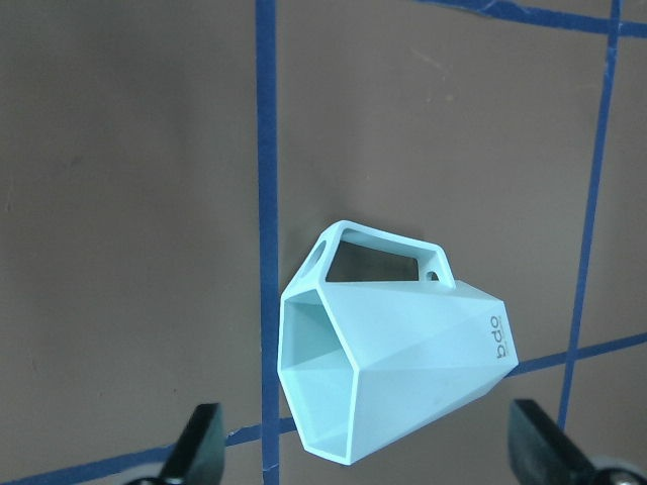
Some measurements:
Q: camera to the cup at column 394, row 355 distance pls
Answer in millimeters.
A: Approximately 198 millimeters.
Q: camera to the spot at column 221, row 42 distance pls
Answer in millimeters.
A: Approximately 213 millimeters.
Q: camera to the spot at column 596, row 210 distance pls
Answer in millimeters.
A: Approximately 343 millimeters.
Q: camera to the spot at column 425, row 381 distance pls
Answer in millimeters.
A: Approximately 206 millimeters.
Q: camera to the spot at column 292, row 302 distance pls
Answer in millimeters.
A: Approximately 248 millimeters.
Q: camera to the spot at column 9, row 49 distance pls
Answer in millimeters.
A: Approximately 181 millimeters.
